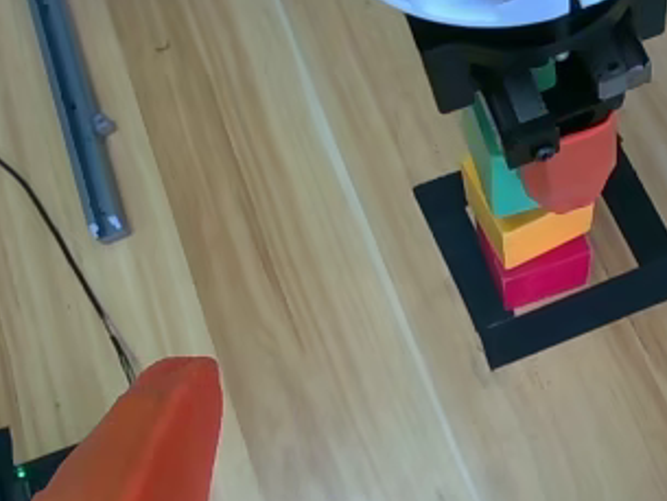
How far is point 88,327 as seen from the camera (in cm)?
44.3

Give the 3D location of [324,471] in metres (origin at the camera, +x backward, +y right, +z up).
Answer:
(-0.388, -0.004, -0.101)

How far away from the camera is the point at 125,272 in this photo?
1.475 feet

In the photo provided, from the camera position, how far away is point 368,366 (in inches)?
15.81

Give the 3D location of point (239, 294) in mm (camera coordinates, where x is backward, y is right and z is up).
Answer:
(-431, -45, -22)

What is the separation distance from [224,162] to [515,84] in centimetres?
25.6

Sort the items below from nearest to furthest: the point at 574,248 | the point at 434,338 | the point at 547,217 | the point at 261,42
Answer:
the point at 547,217, the point at 574,248, the point at 434,338, the point at 261,42

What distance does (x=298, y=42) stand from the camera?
0.48 m

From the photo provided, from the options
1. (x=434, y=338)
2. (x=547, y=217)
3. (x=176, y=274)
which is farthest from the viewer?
(x=176, y=274)

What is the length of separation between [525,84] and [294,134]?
9.54 inches

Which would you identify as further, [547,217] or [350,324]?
[350,324]

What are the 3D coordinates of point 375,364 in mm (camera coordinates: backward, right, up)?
(-401, 20, -54)

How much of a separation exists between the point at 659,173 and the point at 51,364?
31.3 centimetres

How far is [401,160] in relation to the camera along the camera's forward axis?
0.44 metres

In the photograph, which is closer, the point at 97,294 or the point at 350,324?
the point at 350,324

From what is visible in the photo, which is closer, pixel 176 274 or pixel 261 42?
pixel 176 274

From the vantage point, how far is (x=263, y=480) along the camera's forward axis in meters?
0.39

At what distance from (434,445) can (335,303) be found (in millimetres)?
85

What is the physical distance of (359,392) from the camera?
39.8 cm

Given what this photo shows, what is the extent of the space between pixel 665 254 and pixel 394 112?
0.15 m

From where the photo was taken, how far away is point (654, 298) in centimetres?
38.2

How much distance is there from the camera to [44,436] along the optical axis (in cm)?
42.6

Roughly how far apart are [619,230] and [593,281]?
2.8 centimetres
